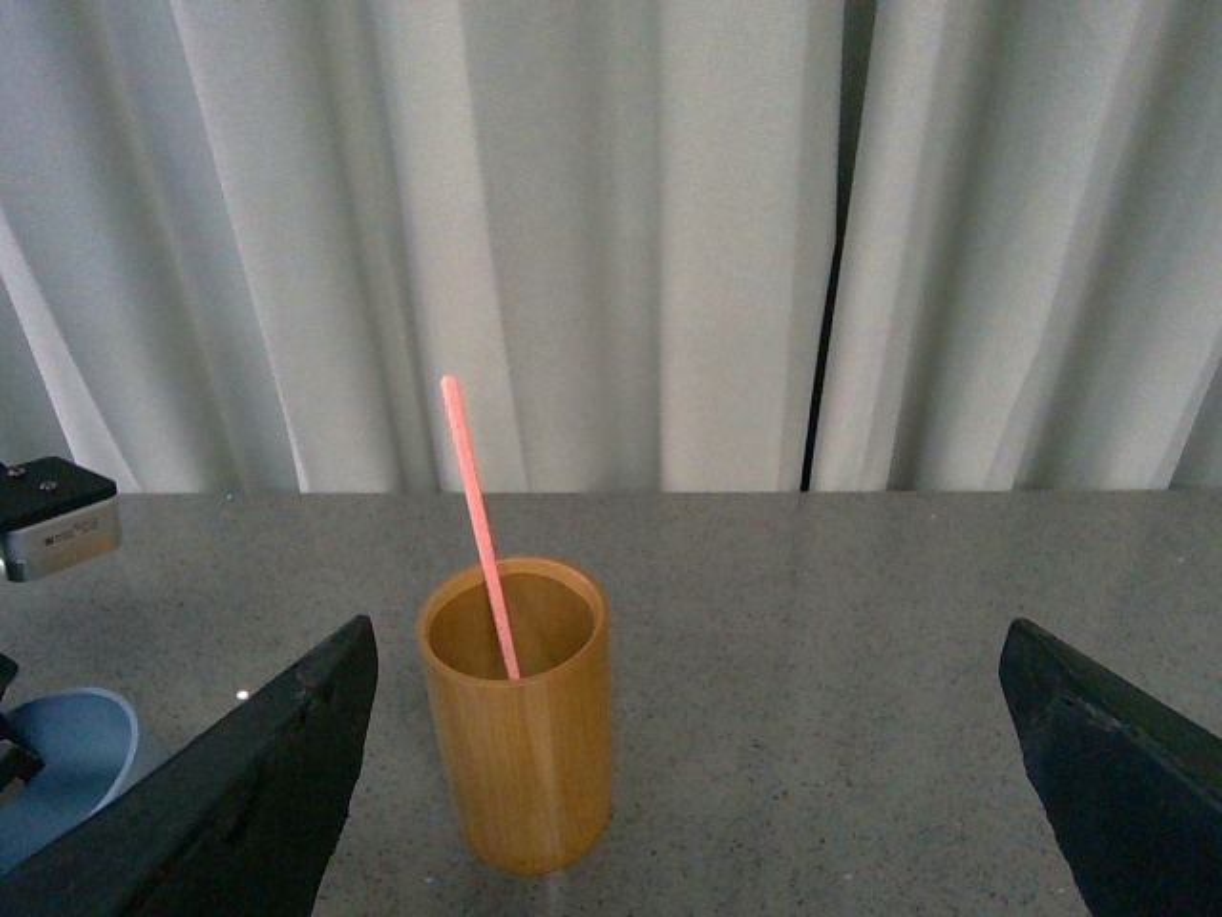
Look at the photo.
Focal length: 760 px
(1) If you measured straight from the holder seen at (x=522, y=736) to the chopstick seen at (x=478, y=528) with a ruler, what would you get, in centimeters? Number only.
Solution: 9.2
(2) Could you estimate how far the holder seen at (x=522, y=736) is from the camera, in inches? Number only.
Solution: 11.8
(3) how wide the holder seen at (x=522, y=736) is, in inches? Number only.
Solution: 2.8
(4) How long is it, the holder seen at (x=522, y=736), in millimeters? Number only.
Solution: 145
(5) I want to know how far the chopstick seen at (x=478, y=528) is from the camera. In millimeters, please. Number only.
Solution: 341
